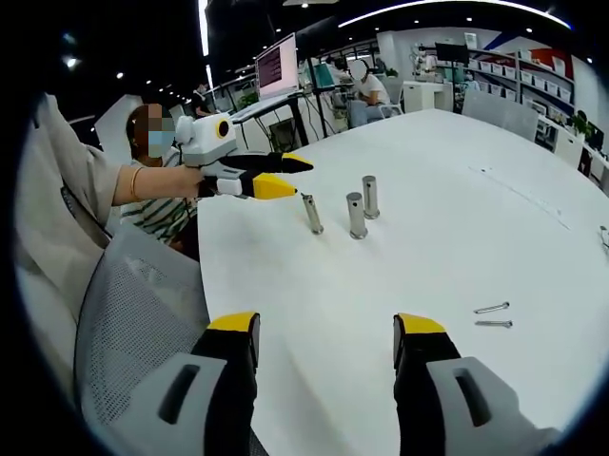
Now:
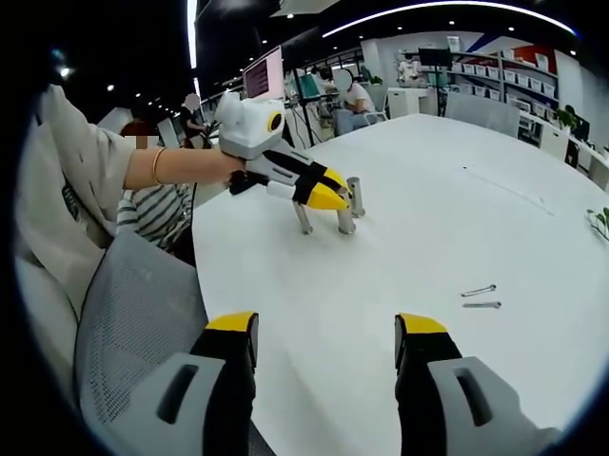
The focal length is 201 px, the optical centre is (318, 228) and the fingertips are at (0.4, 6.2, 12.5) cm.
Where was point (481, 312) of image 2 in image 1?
[493, 331]
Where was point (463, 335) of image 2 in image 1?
[473, 349]
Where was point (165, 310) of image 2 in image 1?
[166, 308]
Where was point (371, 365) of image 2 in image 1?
[372, 366]
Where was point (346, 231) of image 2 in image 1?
[358, 233]
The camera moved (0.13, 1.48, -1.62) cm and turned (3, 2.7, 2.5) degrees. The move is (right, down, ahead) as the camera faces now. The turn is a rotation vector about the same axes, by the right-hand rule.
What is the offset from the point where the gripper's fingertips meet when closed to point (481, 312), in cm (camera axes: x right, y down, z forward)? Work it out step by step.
Same point in image 1: (493, 331)
Lens distortion: too large to triangulate
Estimated depth ~ 15.2 cm
Right of the camera ~ 18.0 cm
Down from the camera ~ 9.3 cm
Offset = (right, down, depth) - fingertips = (18.0, 9.3, 15.2) - (0.4, 6.2, 12.5) = (17.6, 3.1, 2.7) cm
If I closed now, would that point be between the fingertips? no
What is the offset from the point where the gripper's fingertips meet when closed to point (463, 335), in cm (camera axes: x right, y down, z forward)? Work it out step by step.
Same point in image 1: (473, 349)
Lens distortion: too large to triangulate
Estimated depth ~ 14.2 cm
Right of the camera ~ 14.8 cm
Down from the camera ~ 10.9 cm
Offset = (right, down, depth) - fingertips = (14.8, 10.9, 14.2) - (0.4, 6.2, 12.5) = (14.4, 4.7, 1.7) cm
If I closed now, would that point be between the fingertips? no
